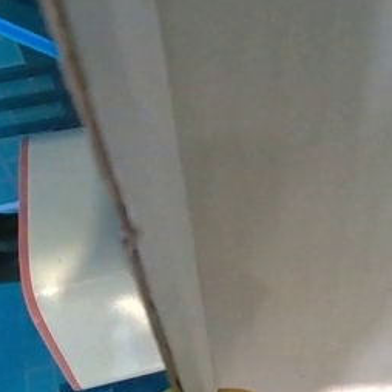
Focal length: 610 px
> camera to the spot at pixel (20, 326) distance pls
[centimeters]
I'd estimate 80.8 cm.
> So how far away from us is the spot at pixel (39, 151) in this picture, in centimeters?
It's roughly 35.2 cm from the lens.
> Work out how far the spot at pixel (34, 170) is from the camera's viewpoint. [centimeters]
That's 34.2 cm.
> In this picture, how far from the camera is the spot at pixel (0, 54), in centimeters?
The camera is 57.5 cm from the spot at pixel (0, 54).
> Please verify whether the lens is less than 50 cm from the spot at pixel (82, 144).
Yes
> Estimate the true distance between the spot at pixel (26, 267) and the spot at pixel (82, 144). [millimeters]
That's roughly 84 mm.
